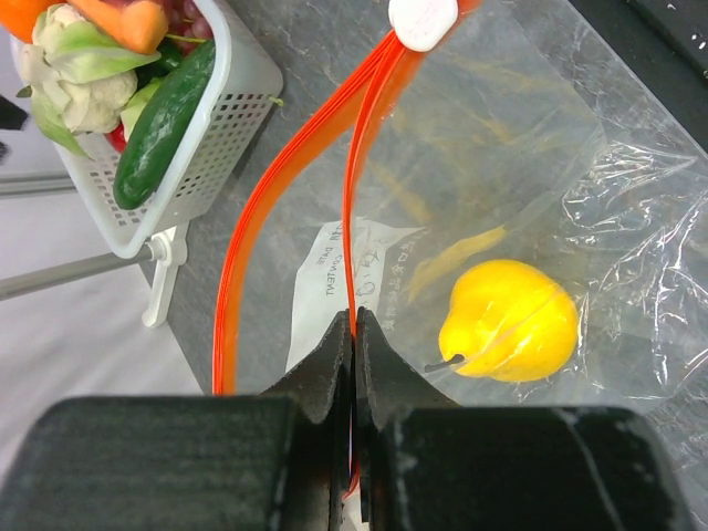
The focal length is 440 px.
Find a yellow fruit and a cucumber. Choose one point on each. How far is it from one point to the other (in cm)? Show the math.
Yellow fruit: pixel (512, 320), depth ≈ 22.9 cm
Cucumber: pixel (163, 122), depth ≈ 34.7 cm
Gap across the image ≈ 28.0 cm
Depth gap = 34.7 - 22.9 = 11.8 cm
Straight-line distance = √(gap across the image² + depth gap²) = √(28.0² + 11.8²) = 30.4 cm
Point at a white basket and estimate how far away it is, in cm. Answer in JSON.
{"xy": [235, 105], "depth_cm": 35.7}
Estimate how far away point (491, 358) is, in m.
0.235
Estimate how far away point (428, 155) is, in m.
0.330
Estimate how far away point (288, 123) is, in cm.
42.4
